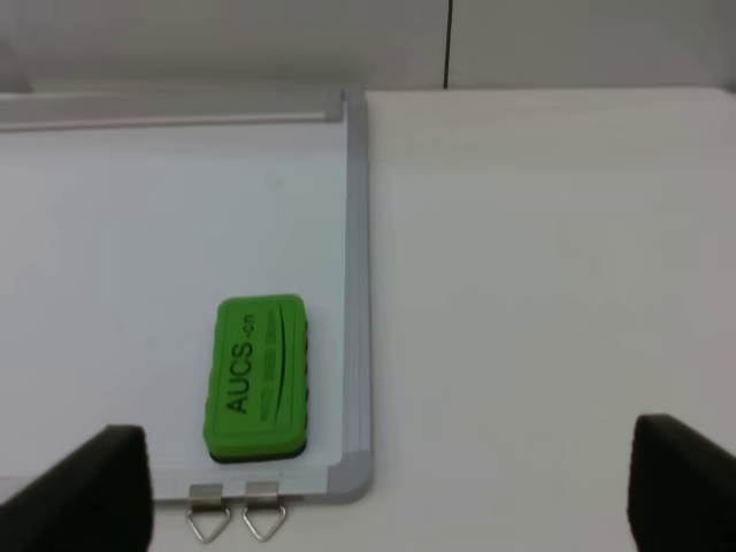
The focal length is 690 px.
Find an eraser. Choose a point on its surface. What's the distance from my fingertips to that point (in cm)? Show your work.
Where the fingertips would meet: pixel (392, 458), depth ≈ 12.0 cm
Eraser: pixel (255, 377), depth ≈ 41.6 cm
Ahead = object depth − fingertip depth = 41.6 − 12.0 = 29.6 cm
Right of the fingertips ≈ -7.1 cm
Down from the fingertips ≈ 2.8 cm
Straight-line distance = √(ahead² + right² + down²) = √(29.6² + (-7.1)² + 2.8²) = 30.6 cm
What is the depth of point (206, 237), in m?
0.521
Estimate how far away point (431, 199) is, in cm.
53.4
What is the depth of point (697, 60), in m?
0.601
